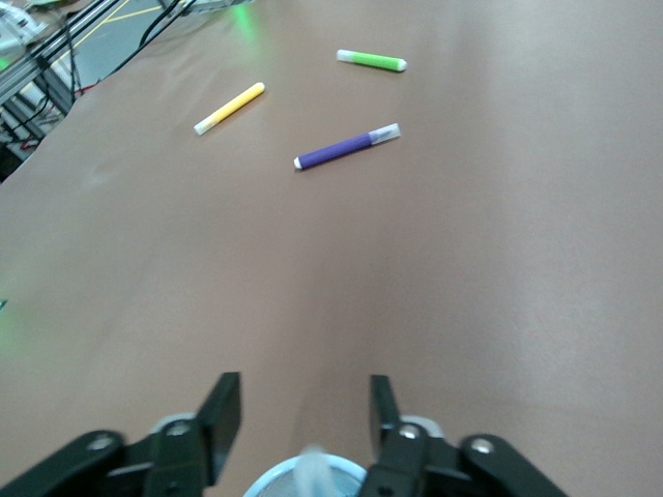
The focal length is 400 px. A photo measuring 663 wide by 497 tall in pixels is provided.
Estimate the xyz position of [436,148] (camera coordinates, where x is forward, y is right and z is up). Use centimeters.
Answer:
(45.1, 11.6, 11.5)

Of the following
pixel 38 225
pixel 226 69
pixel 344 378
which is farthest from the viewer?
pixel 226 69

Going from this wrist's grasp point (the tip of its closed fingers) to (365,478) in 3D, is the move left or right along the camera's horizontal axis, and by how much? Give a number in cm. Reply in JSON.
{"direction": "right", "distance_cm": 1.8}

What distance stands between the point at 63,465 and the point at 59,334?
0.419 m

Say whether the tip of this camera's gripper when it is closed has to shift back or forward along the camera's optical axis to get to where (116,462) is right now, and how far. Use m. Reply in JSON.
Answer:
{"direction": "back", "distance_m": 0.060}

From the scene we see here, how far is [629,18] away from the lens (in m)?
0.498

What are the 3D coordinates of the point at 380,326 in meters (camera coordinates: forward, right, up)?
(0.337, 0.039, -0.064)

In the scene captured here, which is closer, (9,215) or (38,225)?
(38,225)

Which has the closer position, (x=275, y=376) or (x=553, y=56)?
(x=275, y=376)

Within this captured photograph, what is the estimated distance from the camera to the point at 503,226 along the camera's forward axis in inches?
14.25

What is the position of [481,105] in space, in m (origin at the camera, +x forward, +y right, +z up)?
(0.476, 0.176, 0.173)

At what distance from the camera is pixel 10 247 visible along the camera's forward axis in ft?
1.907

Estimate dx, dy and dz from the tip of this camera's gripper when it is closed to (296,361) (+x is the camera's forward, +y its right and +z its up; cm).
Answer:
(17.6, -2.1, -3.5)

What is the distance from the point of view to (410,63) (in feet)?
1.893

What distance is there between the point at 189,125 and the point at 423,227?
0.456 metres

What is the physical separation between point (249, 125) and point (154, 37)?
2.032 ft

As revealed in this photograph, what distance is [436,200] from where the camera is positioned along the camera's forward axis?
40.4cm

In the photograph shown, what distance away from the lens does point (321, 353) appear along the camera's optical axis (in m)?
0.337

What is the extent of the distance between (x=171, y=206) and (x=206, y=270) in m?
0.145

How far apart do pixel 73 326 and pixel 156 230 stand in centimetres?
14.4

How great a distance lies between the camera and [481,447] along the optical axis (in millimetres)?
104

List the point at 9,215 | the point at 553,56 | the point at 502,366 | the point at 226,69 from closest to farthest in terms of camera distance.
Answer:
the point at 502,366 < the point at 553,56 < the point at 9,215 < the point at 226,69

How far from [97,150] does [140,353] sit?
466mm

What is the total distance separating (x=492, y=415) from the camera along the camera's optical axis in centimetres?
27.2

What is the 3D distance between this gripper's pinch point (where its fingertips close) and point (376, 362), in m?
0.164

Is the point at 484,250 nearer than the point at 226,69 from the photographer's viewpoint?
Yes

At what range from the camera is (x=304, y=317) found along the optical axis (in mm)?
364
